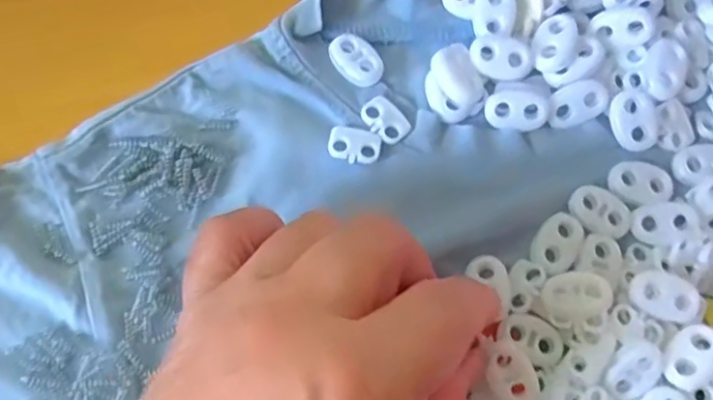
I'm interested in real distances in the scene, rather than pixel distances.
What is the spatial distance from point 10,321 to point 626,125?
8.79 inches

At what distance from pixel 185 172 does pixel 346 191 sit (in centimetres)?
5.7

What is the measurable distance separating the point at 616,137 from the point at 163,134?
164mm

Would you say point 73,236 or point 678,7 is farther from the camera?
point 678,7

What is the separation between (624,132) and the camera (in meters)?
0.22

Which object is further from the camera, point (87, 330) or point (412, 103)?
point (412, 103)

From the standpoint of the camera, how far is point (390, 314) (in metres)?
0.15

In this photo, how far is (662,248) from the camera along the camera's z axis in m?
0.21

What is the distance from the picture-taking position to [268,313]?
144mm

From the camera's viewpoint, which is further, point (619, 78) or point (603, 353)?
point (619, 78)

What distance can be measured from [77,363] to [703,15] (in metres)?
0.25

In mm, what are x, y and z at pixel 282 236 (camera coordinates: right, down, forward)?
(-21, 10, 171)

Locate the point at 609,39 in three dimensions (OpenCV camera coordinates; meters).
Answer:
(0.092, -0.059, 0.220)

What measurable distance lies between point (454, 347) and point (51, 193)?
146 millimetres

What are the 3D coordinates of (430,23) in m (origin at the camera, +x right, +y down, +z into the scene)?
(0.028, -0.068, 0.230)

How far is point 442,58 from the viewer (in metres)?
0.21

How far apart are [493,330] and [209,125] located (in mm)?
124

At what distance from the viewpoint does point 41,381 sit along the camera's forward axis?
0.635 feet

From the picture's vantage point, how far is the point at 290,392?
13.0cm

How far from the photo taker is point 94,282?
20.0cm

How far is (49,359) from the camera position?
19.6 cm
